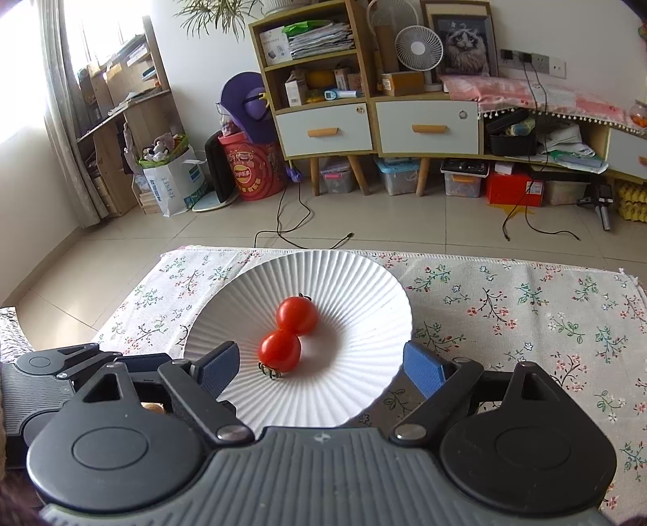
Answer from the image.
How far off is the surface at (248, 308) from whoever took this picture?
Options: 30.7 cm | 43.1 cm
30.7 cm

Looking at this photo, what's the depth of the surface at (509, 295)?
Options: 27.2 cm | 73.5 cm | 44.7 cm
27.2 cm

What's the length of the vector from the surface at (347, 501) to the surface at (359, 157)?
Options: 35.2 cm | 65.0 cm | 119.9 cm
119.9 cm

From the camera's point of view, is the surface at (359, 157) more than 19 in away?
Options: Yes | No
Yes

